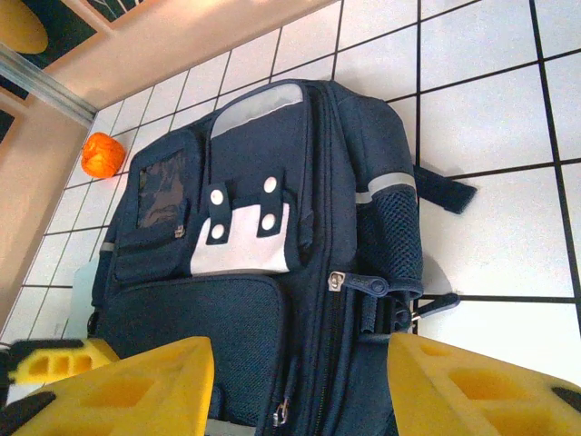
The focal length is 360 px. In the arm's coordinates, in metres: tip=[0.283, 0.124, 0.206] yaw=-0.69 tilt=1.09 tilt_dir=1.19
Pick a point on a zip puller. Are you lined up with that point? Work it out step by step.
Zip puller: pixel (362, 283)
Spot straight below the gripper: (449, 402)
Gap right in the picture: about -0.029 m
Gap up in the picture: about 0.071 m
Picture right, in the arm's axes = (cos(yaw), sin(yaw)) = (cos(-0.69), sin(-0.69)) = (0.771, -0.637)
Picture up, in the arm's axes = (-sin(yaw), cos(yaw)) = (0.637, 0.771)
Move = gap right * picture right + gap up * picture up = -0.029 * (0.771, -0.637) + 0.071 * (0.637, 0.771) = (0.023, 0.073) m
Goal = tip + move = (0.283, 0.124) + (0.023, 0.073) = (0.306, 0.197) m
Length of the move = sqrt(0.023^2 + 0.073^2) = 0.077 m
Lined up (within 0.02 m)? 0.077 >= 0.02, so no
